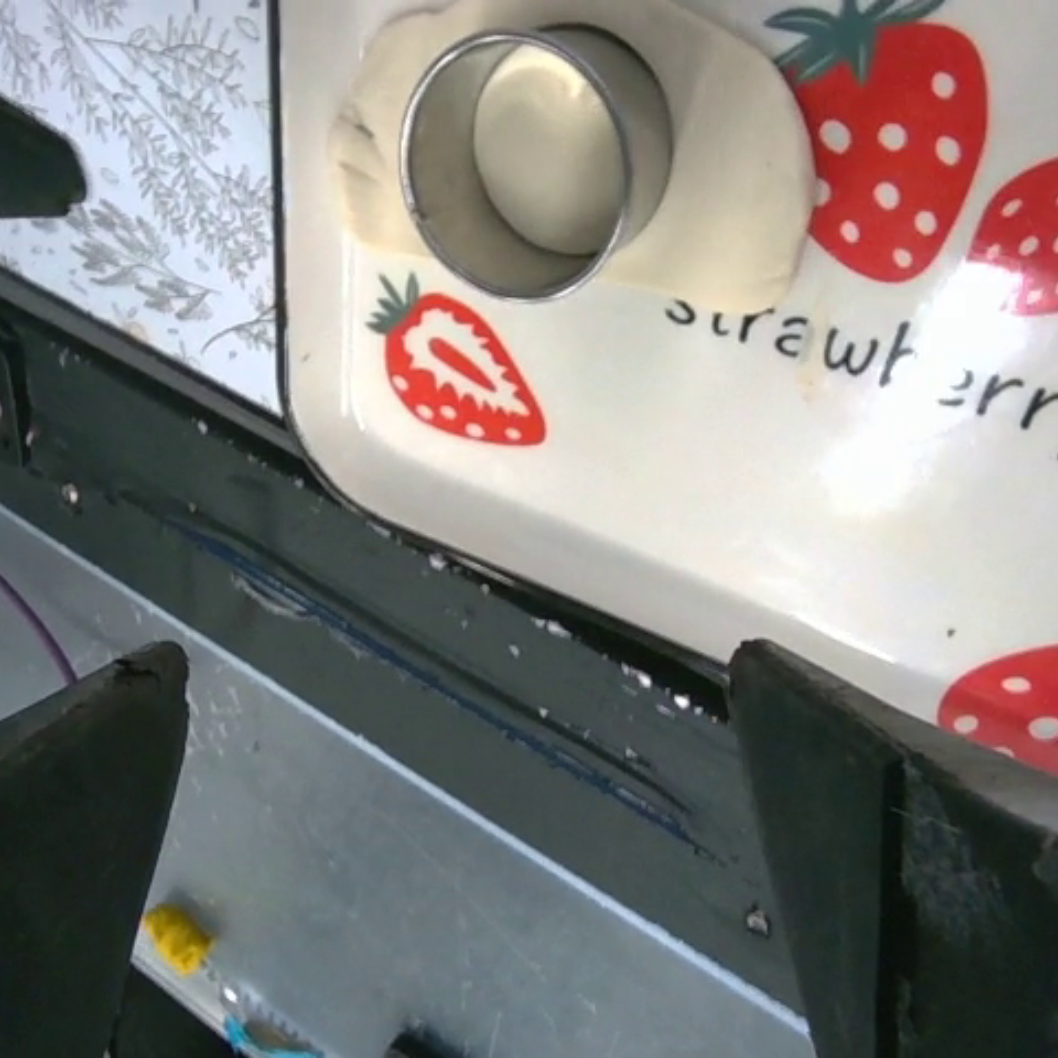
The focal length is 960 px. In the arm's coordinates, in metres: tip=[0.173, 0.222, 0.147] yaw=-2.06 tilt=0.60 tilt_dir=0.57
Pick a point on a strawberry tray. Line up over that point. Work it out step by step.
Strawberry tray: pixel (995, 472)
Spot straight below the gripper: (741, 349)
Offset right in the picture: about 0.066 m
Offset up in the picture: about -0.018 m
Picture right, in the arm's axes = (cos(yaw), sin(yaw)) = (cos(-2.06), sin(-2.06)) = (-0.470, -0.883)
Picture up, in the arm's axes = (-sin(yaw), cos(yaw)) = (0.883, -0.470)
Move = offset right * picture right + offset up * picture up = 0.066 * (-0.470, -0.883) + (-0.018) * (0.883, -0.470) = (-0.047, -0.050) m
Goal = tip + move = (0.173, 0.222) + (-0.047, -0.050) = (0.126, 0.172) m
Length of the move = sqrt((-0.047)^2 + (-0.050)^2) = 0.069 m
Lined up before the move (within 0.02 m)? 0.069 >= 0.02, so no
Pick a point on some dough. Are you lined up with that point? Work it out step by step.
Dough: pixel (717, 247)
Spot straight below the gripper: (741, 349)
Offset right in the picture: about -0.009 m
Offset up in the picture: about 0.027 m
Picture right, in the arm's axes = (cos(yaw), sin(yaw)) = (cos(-2.06), sin(-2.06)) = (-0.470, -0.883)
Picture up, in the arm's axes = (-sin(yaw), cos(yaw)) = (0.883, -0.470)
Move = offset right * picture right + offset up * picture up = -0.009 * (-0.470, -0.883) + 0.027 * (0.883, -0.470) = (0.028, -0.005) m
Goal = tip + move = (0.173, 0.222) + (0.028, -0.005) = (0.201, 0.217) m
Length of the move = sqrt(0.028^2 + (-0.005)^2) = 0.028 m
Lined up (within 0.02 m)? 0.028 >= 0.02, so no
